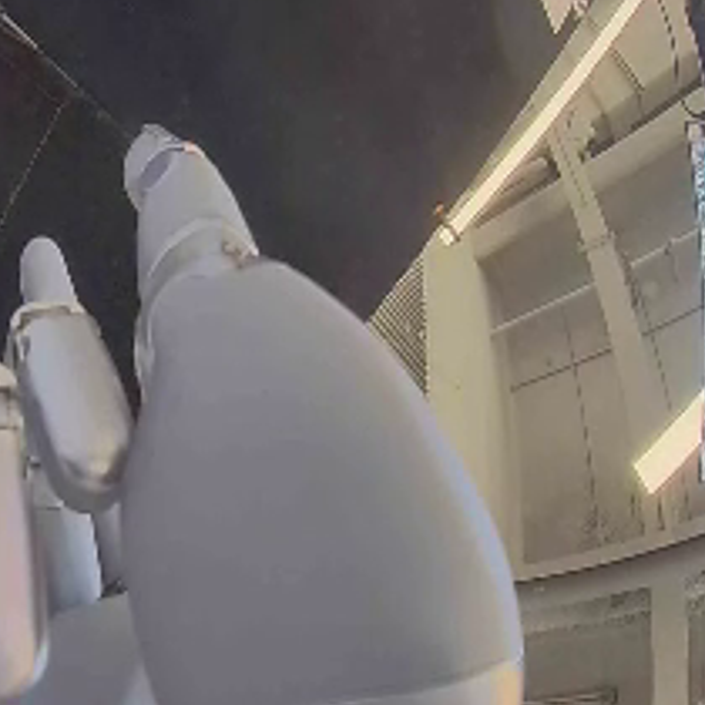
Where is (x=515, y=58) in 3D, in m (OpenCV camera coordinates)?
(0.476, -0.600, 1.130)

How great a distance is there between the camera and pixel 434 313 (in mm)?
2407

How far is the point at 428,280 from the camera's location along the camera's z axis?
2.432 meters

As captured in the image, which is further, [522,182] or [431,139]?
[522,182]

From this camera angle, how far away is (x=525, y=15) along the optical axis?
1074mm

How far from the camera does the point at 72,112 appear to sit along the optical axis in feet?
2.349

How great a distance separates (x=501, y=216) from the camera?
309.9 centimetres

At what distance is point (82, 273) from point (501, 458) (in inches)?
100.73

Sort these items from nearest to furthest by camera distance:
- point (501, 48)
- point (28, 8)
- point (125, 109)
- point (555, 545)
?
point (28, 8) → point (125, 109) → point (501, 48) → point (555, 545)

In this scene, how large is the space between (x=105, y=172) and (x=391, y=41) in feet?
2.275

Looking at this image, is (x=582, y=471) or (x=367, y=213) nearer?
(x=367, y=213)

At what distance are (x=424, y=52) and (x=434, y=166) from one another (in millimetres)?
254

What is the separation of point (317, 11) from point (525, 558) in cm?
266.1

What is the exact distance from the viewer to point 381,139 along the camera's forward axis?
3.654 feet

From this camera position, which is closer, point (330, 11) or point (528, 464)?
point (330, 11)

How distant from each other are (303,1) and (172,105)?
34.3 cm

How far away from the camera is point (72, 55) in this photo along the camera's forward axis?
28.24 inches

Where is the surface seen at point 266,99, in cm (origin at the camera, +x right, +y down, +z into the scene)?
(-17.0, -45.7, 95.0)

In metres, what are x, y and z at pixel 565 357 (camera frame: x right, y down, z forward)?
(1.412, 0.038, 2.948)

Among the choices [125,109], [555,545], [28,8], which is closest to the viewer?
[28,8]

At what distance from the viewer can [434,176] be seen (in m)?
1.233

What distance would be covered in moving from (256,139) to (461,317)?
1.920 metres

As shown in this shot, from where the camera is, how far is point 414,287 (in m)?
2.271
